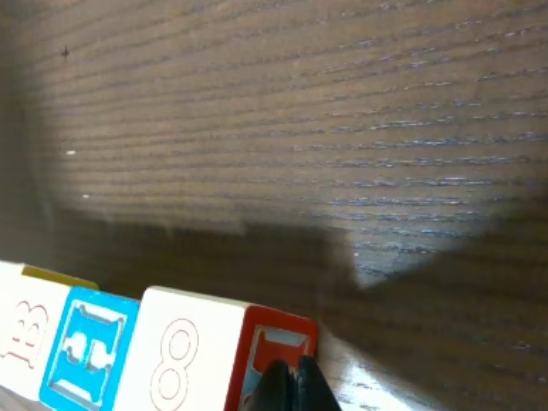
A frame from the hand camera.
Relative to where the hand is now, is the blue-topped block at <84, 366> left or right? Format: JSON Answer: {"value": "left"}
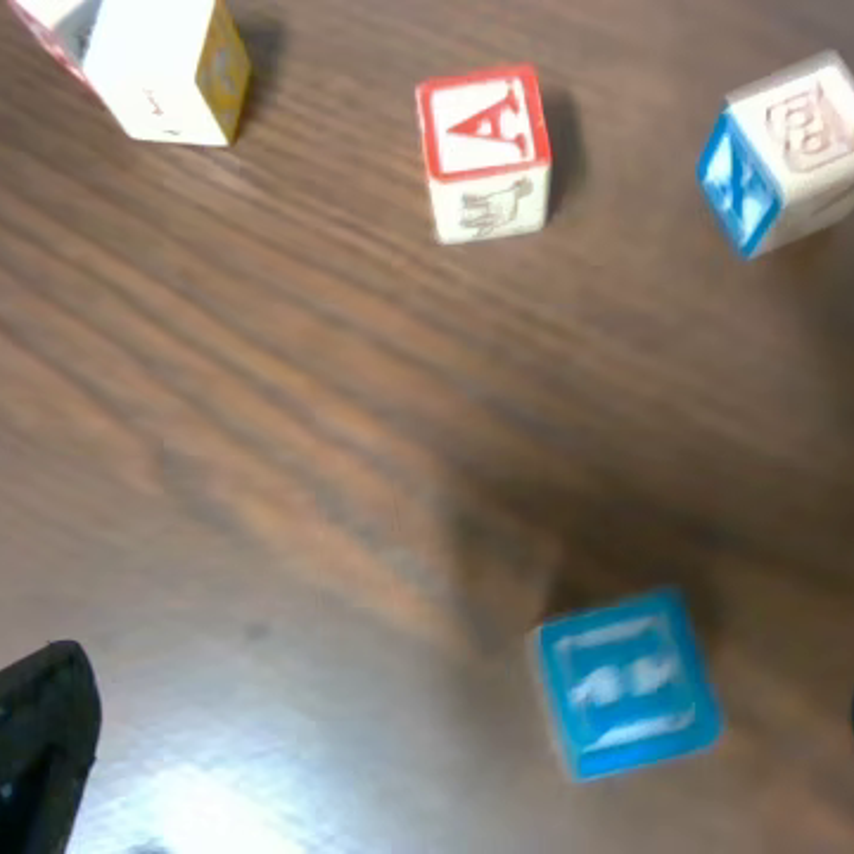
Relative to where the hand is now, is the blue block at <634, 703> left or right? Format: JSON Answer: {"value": "right"}
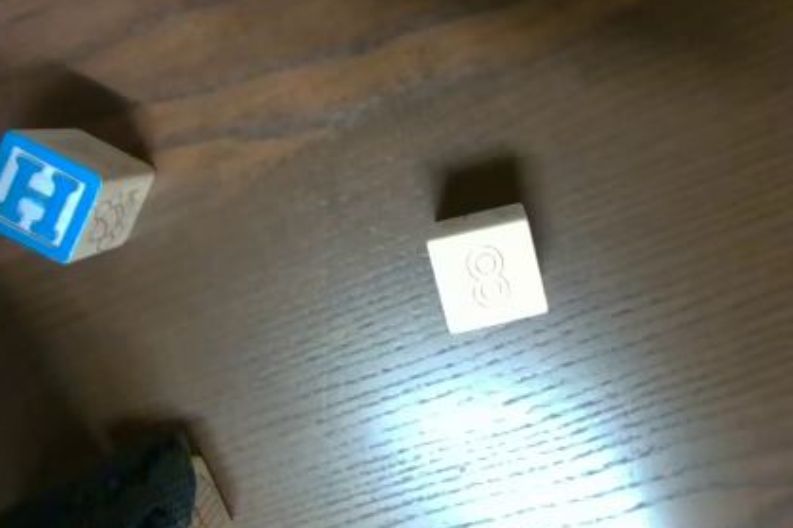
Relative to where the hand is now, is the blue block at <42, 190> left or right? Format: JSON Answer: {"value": "left"}
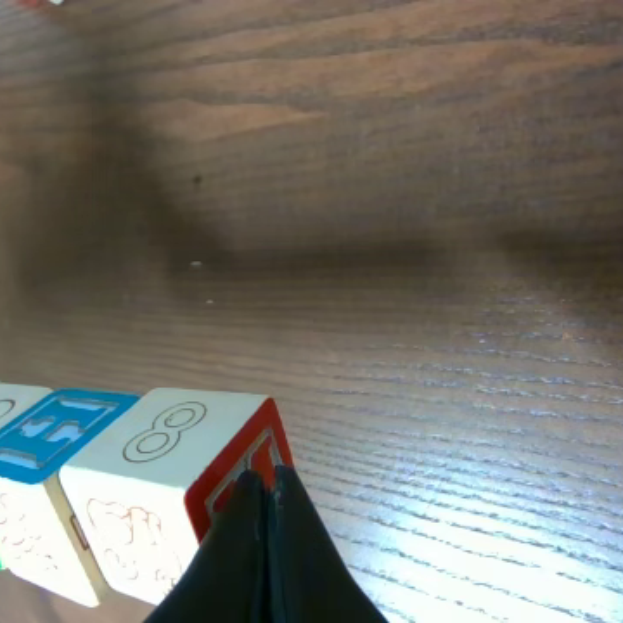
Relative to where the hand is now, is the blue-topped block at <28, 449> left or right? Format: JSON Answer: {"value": "left"}
